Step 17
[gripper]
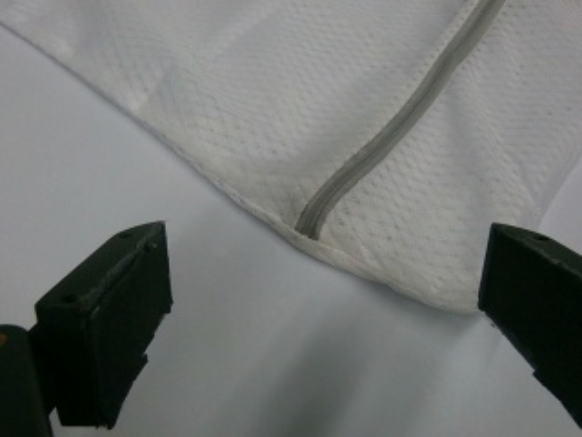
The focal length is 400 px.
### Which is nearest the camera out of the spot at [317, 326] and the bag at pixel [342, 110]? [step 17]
the spot at [317, 326]

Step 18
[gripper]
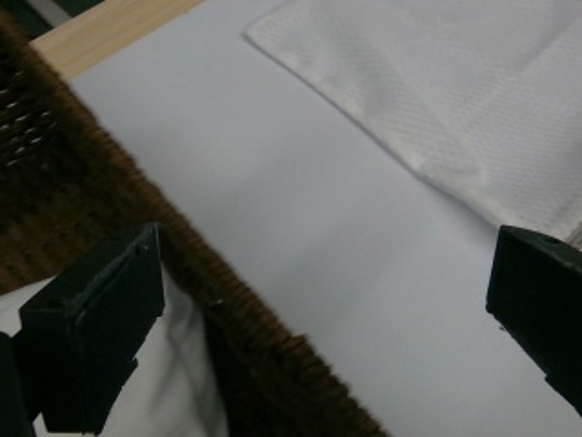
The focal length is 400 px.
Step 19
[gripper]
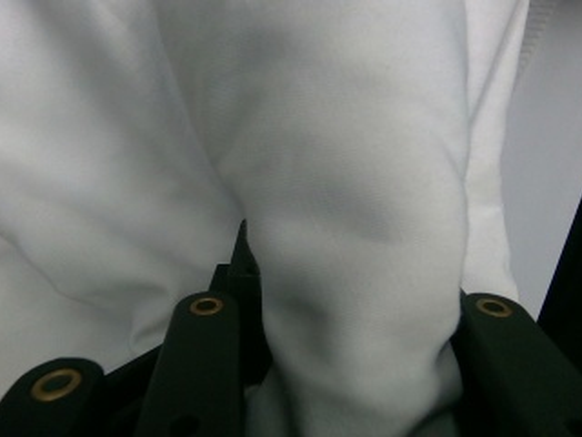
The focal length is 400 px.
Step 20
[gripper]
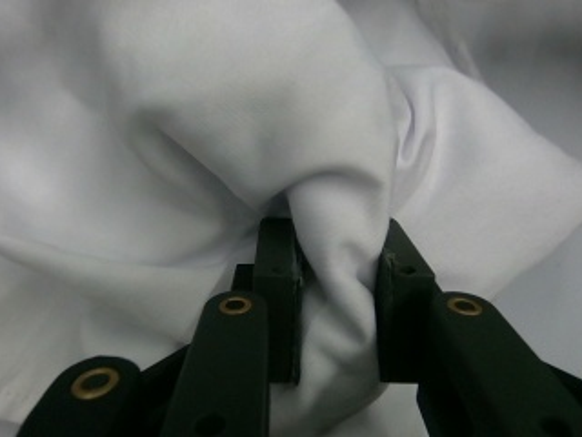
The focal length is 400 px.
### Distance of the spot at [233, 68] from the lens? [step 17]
225 millimeters

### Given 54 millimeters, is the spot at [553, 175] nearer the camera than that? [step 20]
no

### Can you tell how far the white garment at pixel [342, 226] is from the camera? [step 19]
63 millimeters

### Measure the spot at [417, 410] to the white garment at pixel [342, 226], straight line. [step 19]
32 millimeters

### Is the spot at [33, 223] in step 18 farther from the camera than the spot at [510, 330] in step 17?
yes

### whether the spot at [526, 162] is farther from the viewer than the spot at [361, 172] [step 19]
yes

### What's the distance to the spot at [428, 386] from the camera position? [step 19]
64 millimeters

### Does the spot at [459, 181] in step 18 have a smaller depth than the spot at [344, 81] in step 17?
no

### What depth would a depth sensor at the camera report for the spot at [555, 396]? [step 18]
229 millimeters

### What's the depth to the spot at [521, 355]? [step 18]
238 millimeters

